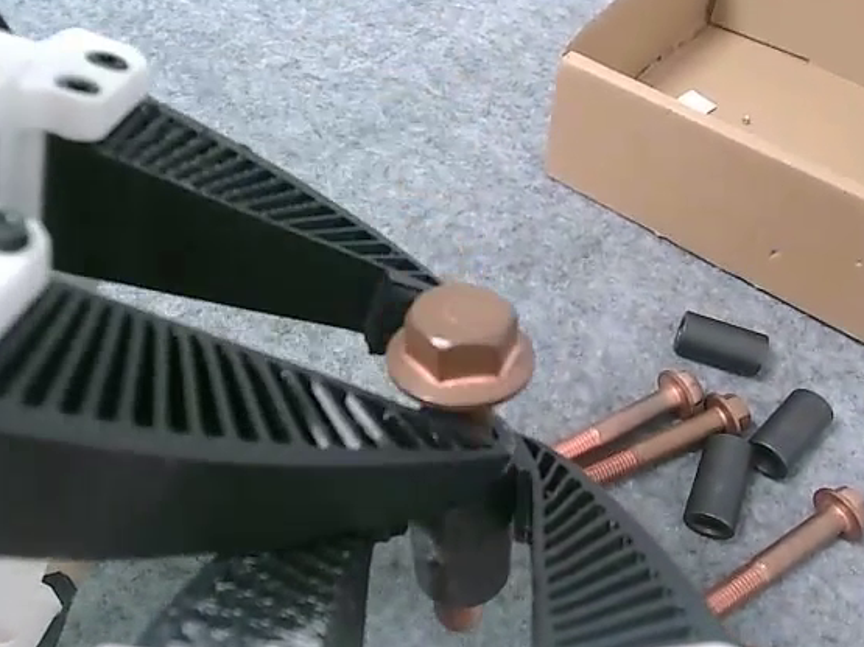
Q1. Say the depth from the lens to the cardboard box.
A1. 10.2 in.

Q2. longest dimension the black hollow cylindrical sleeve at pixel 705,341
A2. I'd guess 1.4 in.

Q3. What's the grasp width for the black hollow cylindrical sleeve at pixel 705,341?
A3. Best guess: 0.7 in.

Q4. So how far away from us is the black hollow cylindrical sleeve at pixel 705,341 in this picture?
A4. Approximately 11.1 in.

